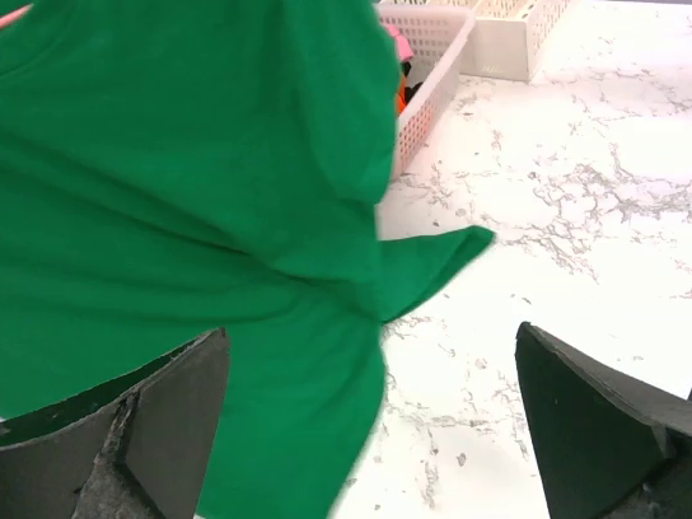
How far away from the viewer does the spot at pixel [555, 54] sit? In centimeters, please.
About 69.6 centimeters
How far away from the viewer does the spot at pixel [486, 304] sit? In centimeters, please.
About 51.0 centimeters
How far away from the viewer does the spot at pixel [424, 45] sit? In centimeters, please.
About 70.9 centimeters
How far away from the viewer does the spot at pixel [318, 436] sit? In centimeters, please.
About 46.8 centimeters
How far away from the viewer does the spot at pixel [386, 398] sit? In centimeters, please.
About 48.7 centimeters
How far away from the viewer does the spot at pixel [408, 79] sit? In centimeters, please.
About 74.3 centimeters
